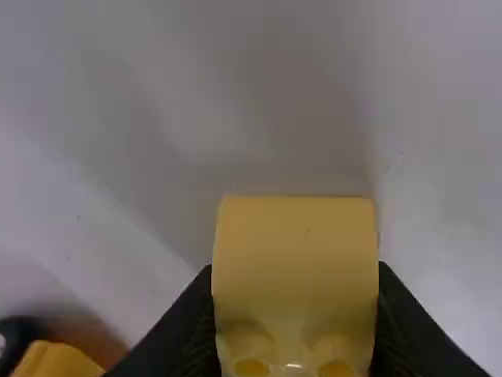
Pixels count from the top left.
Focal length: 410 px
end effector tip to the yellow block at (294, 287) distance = 2.2 centimeters.
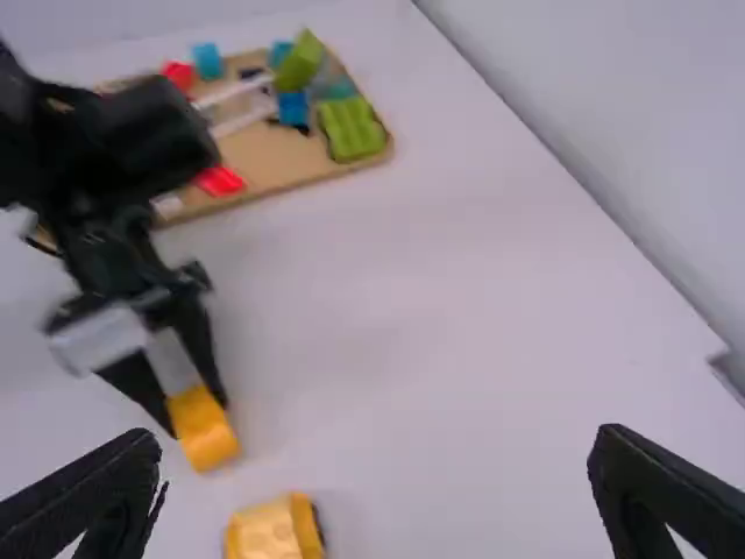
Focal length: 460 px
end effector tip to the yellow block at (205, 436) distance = 24.7 centimeters.
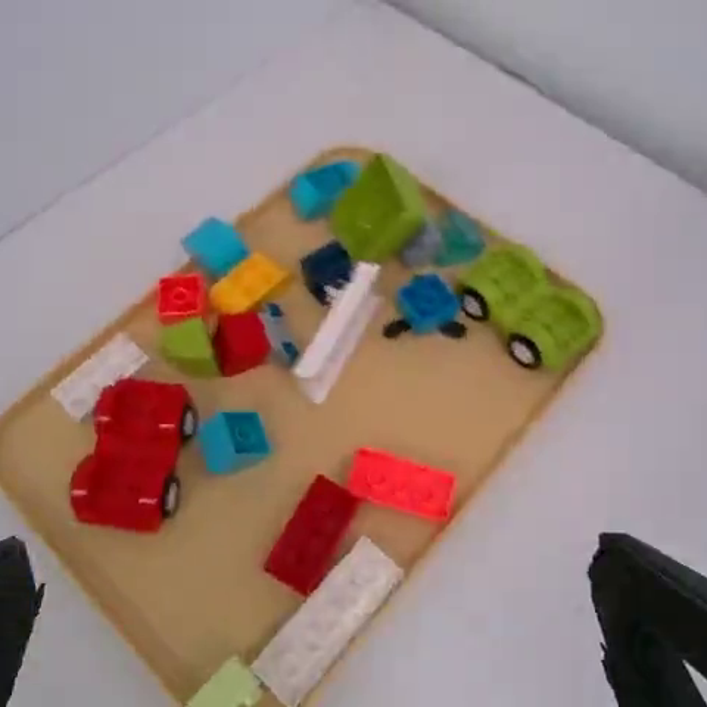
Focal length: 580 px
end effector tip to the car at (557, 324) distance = 35.0 centimeters.
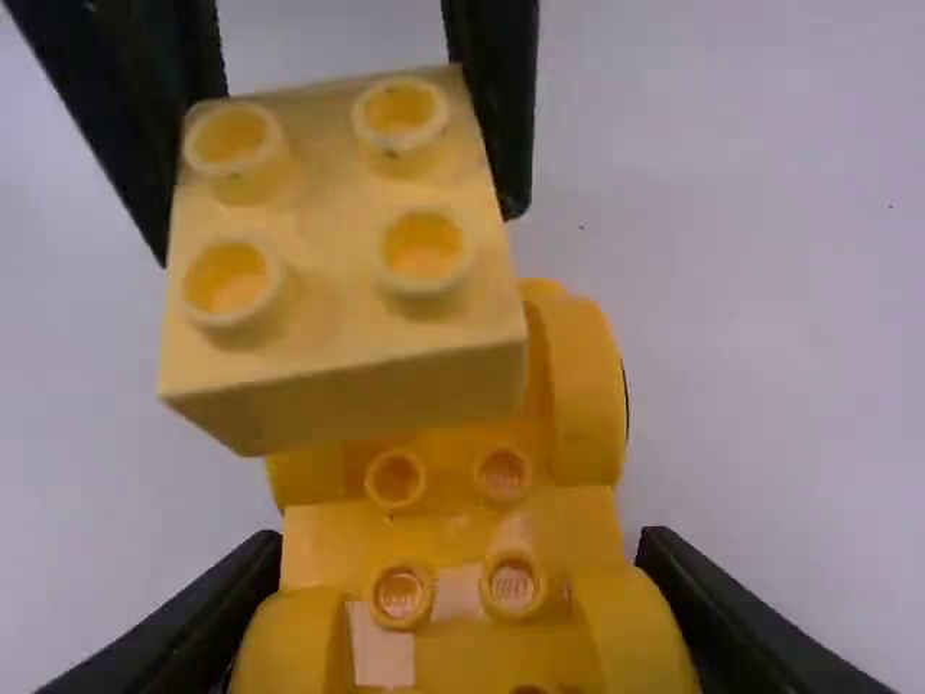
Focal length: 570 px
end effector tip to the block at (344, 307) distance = 6.0 centimeters.
